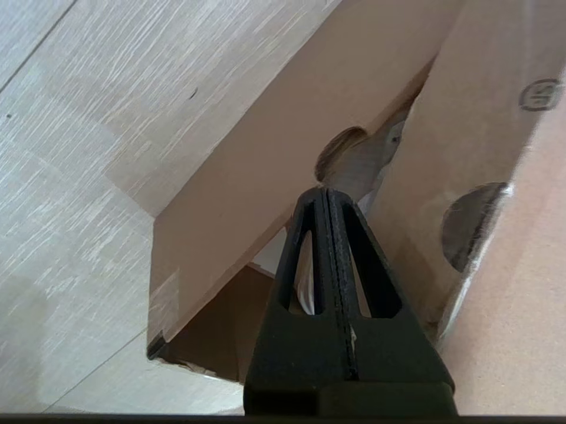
<question>I want the one farther from the camera, the spot at (125, 206) or the spot at (94, 50). Reply in plain English.</question>
<answer>Given the spot at (125, 206) and the spot at (94, 50), the farther one from the lens is the spot at (125, 206).</answer>
<question>How far into the scene is the spot at (52, 373), counting from the camera? Reply in plain English.</question>
<answer>The spot at (52, 373) appears at a camera distance of 37.8 cm.</answer>
<question>What is the range offset of the spot at (127, 221) behind the spot at (306, 82)? Reply in plain English.</question>
<answer>From the camera, the spot at (127, 221) is more distant than the spot at (306, 82) by 7.4 cm.</answer>
<question>How far back from the lens is the spot at (219, 122)? Reply in plain English.</question>
<answer>From where the picture was taken, the spot at (219, 122) is about 27.5 cm away.</answer>
